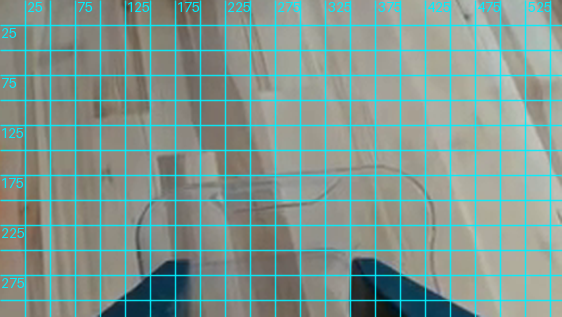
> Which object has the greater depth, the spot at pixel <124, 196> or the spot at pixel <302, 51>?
The spot at pixel <302, 51>
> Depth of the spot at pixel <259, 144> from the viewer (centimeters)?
About 49.1 centimetres
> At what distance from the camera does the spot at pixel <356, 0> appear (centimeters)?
About 57.9 centimetres
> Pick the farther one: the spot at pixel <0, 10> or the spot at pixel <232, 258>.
The spot at pixel <0, 10>
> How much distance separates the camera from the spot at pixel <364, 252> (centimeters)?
About 46.2 centimetres
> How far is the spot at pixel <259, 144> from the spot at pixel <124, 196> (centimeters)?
About 11.2 centimetres
